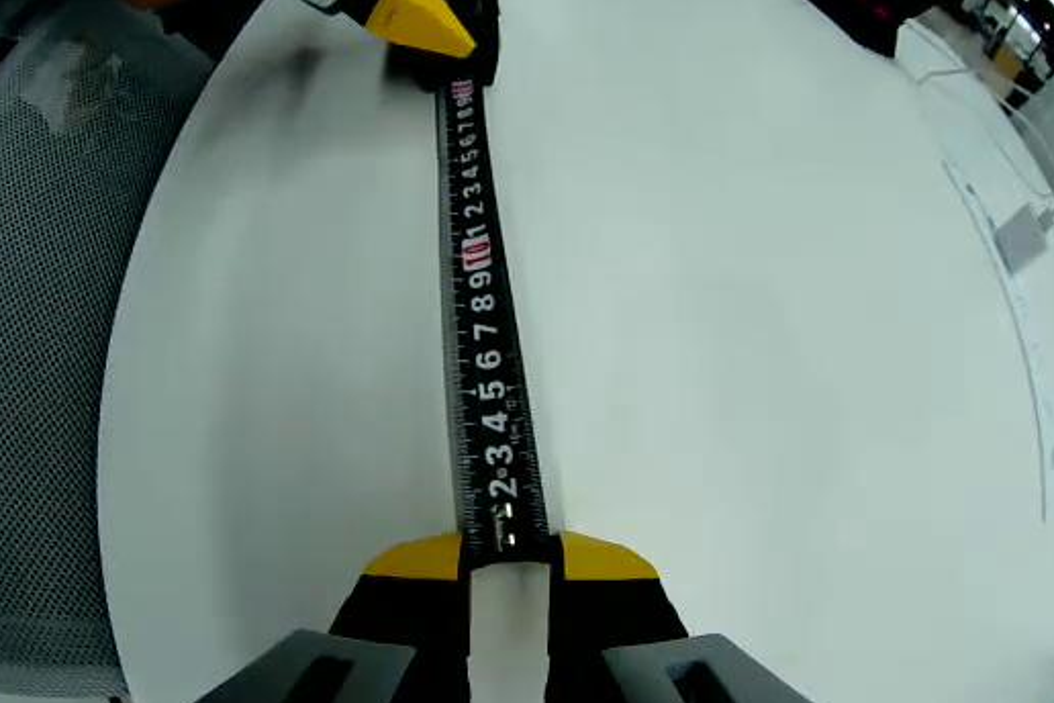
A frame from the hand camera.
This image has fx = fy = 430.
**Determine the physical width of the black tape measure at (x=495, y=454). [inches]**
0.8 inches

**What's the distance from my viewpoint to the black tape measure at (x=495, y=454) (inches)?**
4.5 inches

